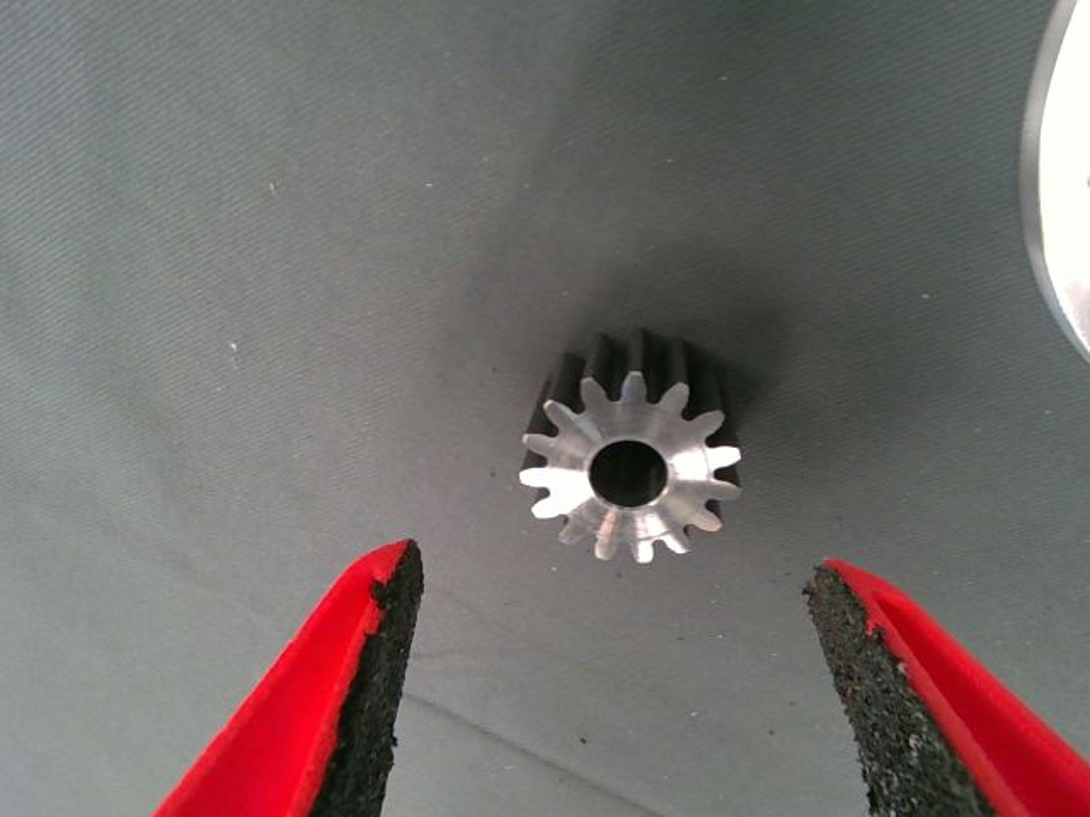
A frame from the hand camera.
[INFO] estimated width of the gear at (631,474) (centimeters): 3.9
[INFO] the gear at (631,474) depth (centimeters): 13.0
